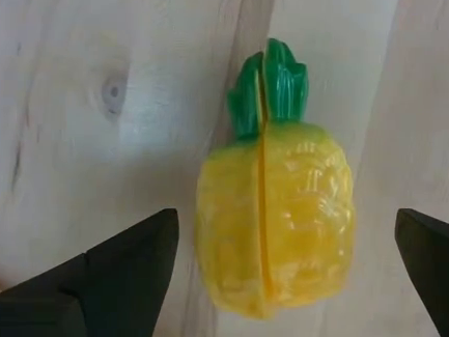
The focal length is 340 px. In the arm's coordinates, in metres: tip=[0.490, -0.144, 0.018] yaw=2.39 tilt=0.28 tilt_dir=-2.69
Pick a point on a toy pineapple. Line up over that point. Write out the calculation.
Toy pineapple: pixel (275, 218)
Going straight down, the gripper lands at: (296, 223)
Gap right in the image ≈ -0.010 m
Gap up in the image ≈ 0.007 m
Image right, in the arm's axes = (cos(yaw), sin(yaw)) = (cos(2.39), sin(2.39)) = (-0.731, 0.683)
Image up, in the arm's axes = (-sin(yaw), cos(yaw)) = (-0.683, -0.731)
Move = gap right · image right + gap up · image up = -0.010 · (-0.731, 0.683) + 0.007 · (-0.683, -0.731) = (0.003, -0.012) m
New position = tip + move = (0.490, -0.144) + (0.003, -0.012) = (0.493, -0.156) m
Length of the move = √(0.003² + (-0.012)²) = 0.012 m
Lined up before moving (within 0.02 m)? 0.012 < 0.02, so yes
